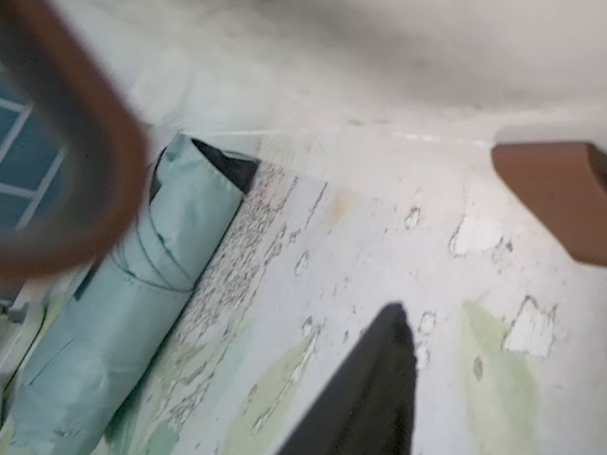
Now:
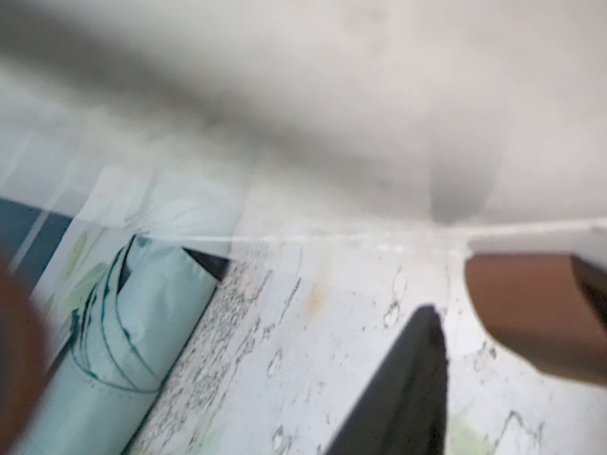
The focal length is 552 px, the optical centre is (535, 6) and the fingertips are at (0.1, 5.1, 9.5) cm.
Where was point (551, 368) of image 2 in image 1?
[571, 241]
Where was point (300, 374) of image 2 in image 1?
[326, 272]
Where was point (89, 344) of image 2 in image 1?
[126, 247]
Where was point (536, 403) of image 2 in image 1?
[550, 288]
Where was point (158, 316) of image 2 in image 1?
[190, 224]
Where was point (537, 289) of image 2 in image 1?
[557, 176]
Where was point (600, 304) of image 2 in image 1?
out of view
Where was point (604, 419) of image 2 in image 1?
out of view
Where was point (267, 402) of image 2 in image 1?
[296, 297]
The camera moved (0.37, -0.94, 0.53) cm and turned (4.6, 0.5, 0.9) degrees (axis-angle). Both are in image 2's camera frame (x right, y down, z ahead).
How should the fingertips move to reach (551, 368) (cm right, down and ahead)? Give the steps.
Match in image 1: (571, 241)
Lens distortion: small
Without the rotation = (571, 241) rotated by (-4.6, -0.5, -0.9) degrees = (572, 295)
Disparity in y = 295 - 368 = -73 px
Pixels from centre = 295 - 6 = 289 px
Depth = (focal length · move down - pixels from centre · move ahead) / disparity = (552 · (-0.94) - 289 · 0.53) / (-73) = (-518.88 - 153.17) / (-73) = -672.05 / (-73) = 9.2 cm
Right of the camera ≈ 0.3 cm
Down from the camera ≈ 5.6 cm
Offset = (right, down, depth) - fingertips = (0.3, 5.6, 9.2) - (0.1, 5.1, 9.5) = (0.2, 0.5, -0.3) cm
If I closed now, would that point be between the fingertips? yes
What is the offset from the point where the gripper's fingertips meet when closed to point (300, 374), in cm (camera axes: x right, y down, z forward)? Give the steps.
Match in image 1: (326, 272)
Lens distortion: small, but non-square pixels can throw off triangulation
Estimated depth ≈ 19.3 cm
Right of the camera ≈ -8.3 cm
Down from the camera ≈ 12.0 cm
Offset = (right, down, depth) - fingertips = (-8.3, 12.0, 19.3) - (0.1, 5.1, 9.5) = (-8.4, 6.9, 9.8) cm
If I closed now, would that point be between the fingertips? no
